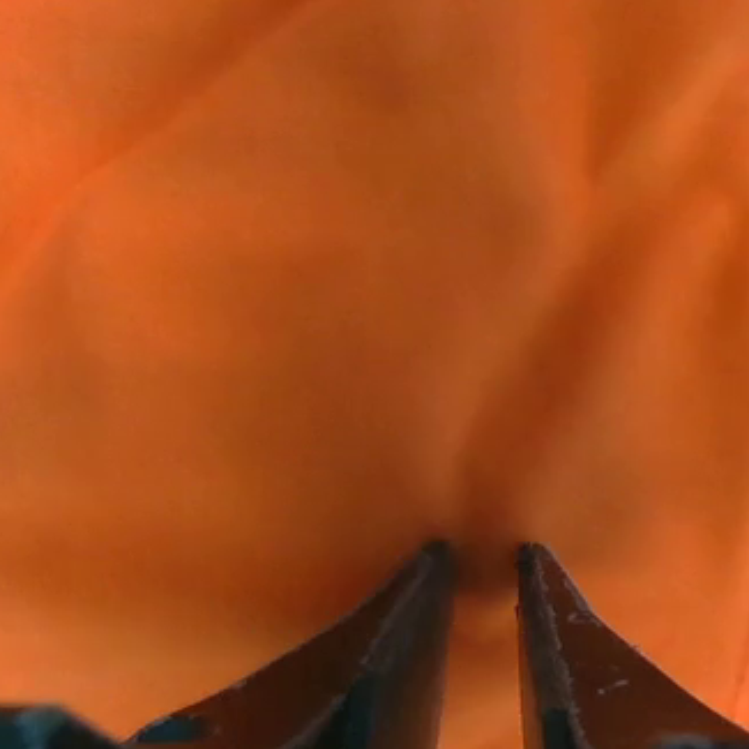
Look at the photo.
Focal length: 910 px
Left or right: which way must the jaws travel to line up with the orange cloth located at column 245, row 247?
left
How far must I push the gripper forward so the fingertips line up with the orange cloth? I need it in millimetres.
~13 millimetres
